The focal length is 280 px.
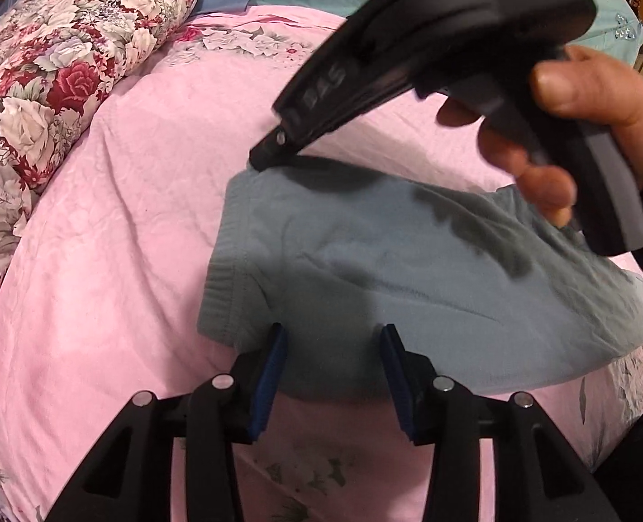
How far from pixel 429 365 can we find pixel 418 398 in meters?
0.018

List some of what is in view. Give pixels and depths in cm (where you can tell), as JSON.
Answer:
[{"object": "rolled floral quilt", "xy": [37, 86]}, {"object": "grey-blue pants", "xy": [403, 262], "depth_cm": 15.2}, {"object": "pink bedsheet", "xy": [119, 243], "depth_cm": 13.3}]

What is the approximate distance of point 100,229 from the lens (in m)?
0.132

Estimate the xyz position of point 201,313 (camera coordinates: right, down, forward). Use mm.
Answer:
(-56, 24, 120)

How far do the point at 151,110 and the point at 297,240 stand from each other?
0.718 feet

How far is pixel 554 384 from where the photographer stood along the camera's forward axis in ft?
0.418

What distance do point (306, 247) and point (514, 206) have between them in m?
0.201

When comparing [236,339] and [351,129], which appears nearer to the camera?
[236,339]

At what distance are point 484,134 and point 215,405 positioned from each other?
0.136 metres

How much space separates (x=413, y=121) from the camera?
0.276 m

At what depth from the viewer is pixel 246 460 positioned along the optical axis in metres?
0.087

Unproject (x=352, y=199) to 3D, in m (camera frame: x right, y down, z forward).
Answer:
(0.018, -0.036, 0.162)

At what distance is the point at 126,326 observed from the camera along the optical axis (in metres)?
0.111

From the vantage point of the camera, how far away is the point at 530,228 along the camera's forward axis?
0.200m

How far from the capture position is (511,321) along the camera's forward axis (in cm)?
14.7

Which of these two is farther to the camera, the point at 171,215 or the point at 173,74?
the point at 173,74

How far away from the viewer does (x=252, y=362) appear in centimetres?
8.8

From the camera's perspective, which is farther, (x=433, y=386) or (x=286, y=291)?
(x=286, y=291)
